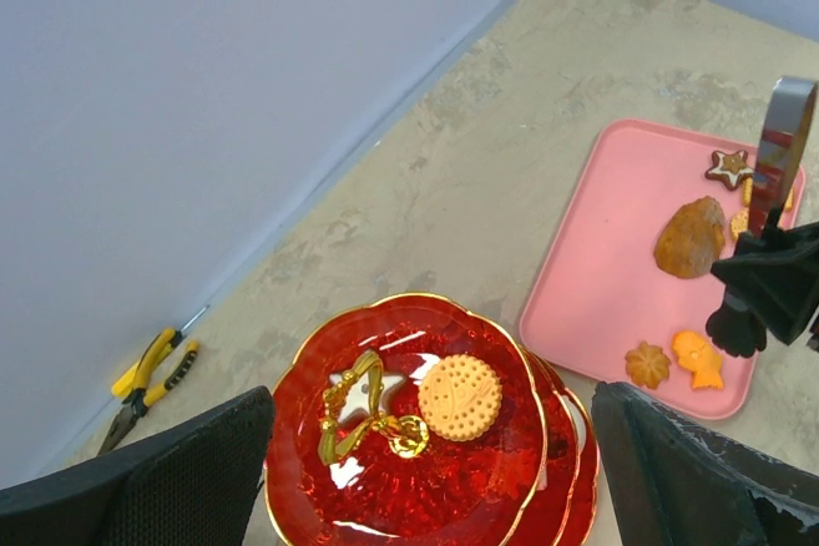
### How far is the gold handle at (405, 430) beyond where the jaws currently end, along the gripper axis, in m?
0.066 meters

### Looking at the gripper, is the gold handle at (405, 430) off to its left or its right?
Left

